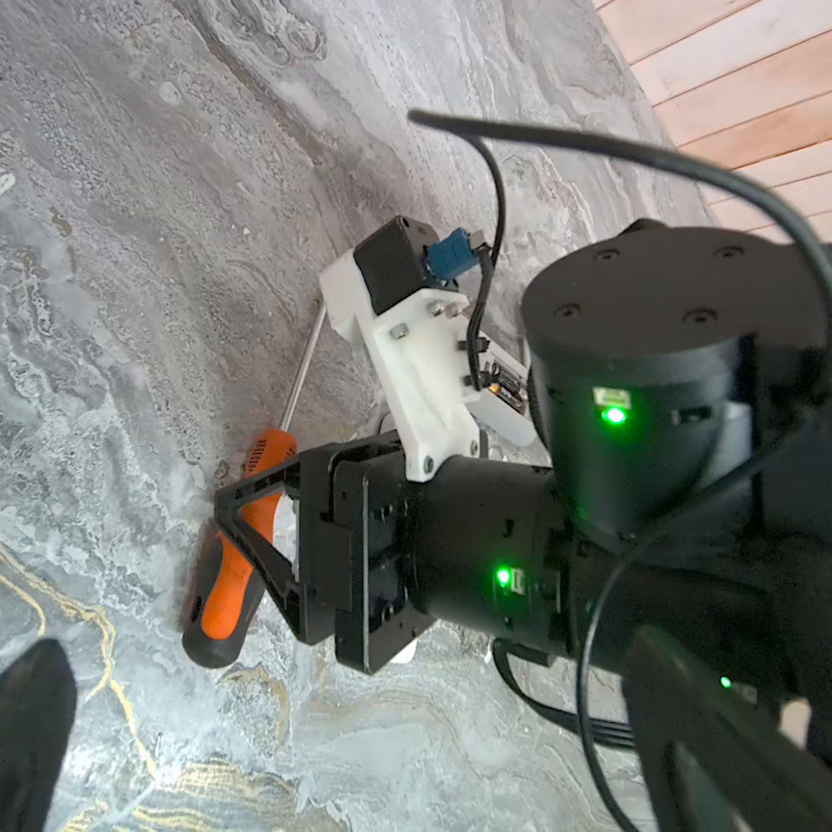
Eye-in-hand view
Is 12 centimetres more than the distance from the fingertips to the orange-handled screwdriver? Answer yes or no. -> no
